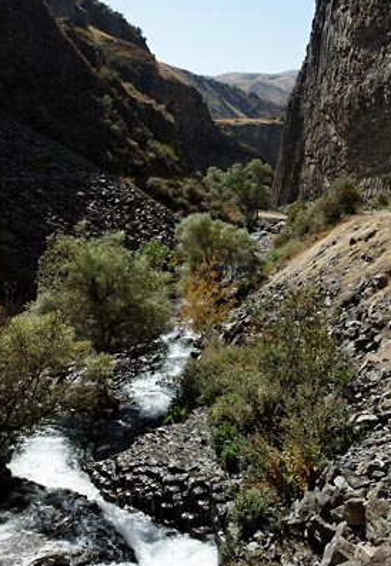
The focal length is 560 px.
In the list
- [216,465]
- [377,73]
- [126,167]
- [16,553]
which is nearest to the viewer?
[16,553]

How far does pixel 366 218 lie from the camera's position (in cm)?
2188

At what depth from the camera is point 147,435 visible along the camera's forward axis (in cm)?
1540

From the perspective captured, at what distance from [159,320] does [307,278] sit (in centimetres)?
551

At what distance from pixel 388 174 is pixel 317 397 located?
89.5 ft

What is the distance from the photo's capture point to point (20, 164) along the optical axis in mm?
38907

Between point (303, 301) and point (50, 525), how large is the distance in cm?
959

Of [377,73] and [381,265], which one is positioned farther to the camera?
[377,73]

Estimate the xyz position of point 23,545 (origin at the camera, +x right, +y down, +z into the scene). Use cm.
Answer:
(-322, 490, 1071)

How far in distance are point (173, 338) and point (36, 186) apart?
1841 cm

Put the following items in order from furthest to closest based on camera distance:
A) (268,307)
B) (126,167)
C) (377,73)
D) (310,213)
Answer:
1. (126,167)
2. (377,73)
3. (310,213)
4. (268,307)

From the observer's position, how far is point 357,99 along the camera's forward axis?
4003cm

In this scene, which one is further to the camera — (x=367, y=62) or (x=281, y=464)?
(x=367, y=62)

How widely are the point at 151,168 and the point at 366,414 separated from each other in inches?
1793

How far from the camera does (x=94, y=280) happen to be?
19.6m

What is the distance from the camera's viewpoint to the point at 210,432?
47.6 ft

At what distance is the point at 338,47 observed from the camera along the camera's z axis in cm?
4375

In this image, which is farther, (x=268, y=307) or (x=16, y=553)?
(x=268, y=307)

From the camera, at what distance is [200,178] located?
64.1m

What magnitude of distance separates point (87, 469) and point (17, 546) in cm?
352

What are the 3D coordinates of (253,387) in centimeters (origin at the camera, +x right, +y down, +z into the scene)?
(140, 252, 1382)

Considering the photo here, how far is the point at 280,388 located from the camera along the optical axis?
13.4 metres

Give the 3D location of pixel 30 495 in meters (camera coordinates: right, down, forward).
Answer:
(-3.61, 4.64, 12.49)
